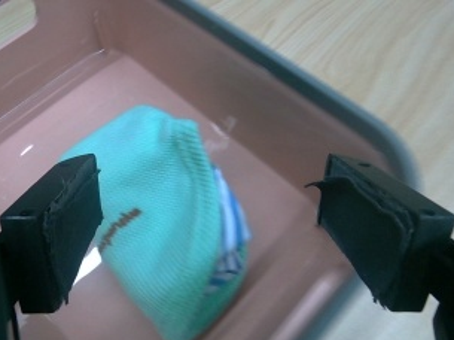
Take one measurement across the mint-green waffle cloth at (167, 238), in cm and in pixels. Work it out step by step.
Actual span ≈ 13.9 cm
Edges: (119, 117), (204, 329)
Apparent span = √((204 − 119)² + (329 − 117)²) = 228 px
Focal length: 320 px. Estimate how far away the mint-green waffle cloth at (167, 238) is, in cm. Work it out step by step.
Depth = focal length × actual span / apparent span = 320 × 13.9 / 228 = 19.5 cm
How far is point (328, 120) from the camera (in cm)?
16.6
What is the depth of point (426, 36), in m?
0.283
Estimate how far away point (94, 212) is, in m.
0.100
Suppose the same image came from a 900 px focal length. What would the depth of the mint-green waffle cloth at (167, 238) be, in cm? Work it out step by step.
Depth = focal length × actual span / apparent span = 900 × 13.9 / 228 = 54.9 cm
